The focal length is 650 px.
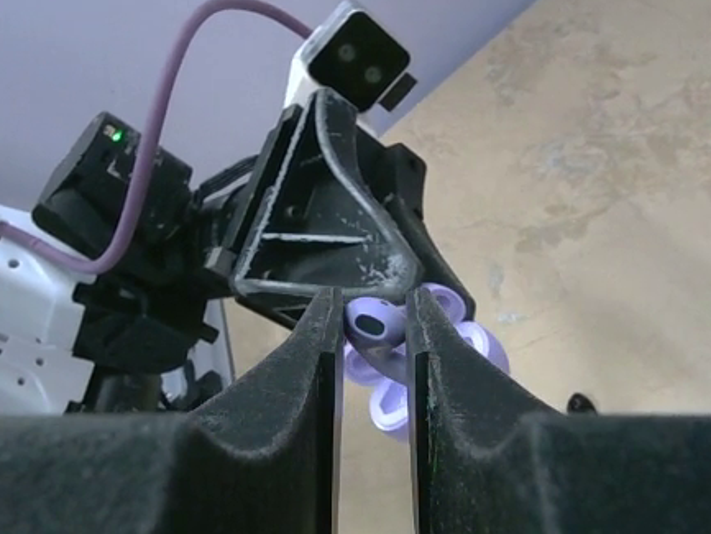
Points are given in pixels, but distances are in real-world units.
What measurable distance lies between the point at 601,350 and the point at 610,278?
5.5 centimetres

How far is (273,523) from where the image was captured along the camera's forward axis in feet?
0.19

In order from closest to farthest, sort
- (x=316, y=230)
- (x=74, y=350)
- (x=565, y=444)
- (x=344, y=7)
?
1. (x=565, y=444)
2. (x=316, y=230)
3. (x=344, y=7)
4. (x=74, y=350)

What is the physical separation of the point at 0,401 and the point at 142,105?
0.35 metres

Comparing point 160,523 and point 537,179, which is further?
point 537,179

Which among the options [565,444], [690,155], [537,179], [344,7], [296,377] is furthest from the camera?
[537,179]

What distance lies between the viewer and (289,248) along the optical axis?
259mm

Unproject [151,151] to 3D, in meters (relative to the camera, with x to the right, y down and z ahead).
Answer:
(-0.092, -0.052, 0.293)

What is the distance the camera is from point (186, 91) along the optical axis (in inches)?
26.85

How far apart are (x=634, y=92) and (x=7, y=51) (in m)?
0.58

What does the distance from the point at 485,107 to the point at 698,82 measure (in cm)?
20.6

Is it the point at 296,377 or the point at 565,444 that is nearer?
the point at 565,444

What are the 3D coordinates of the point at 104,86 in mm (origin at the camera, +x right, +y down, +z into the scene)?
(-257, -185, 659)

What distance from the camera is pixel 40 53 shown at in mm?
627

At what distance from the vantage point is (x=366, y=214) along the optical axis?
24.1 cm

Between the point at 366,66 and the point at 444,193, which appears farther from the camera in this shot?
the point at 444,193

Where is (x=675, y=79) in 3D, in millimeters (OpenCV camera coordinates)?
(254, -148, 490)

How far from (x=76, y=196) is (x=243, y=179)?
81mm

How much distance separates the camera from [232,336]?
27.20 inches

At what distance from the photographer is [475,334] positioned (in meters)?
0.21

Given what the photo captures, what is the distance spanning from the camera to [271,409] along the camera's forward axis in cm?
8.0

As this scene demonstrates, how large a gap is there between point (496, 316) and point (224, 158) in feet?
1.30

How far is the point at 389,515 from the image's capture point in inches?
17.41
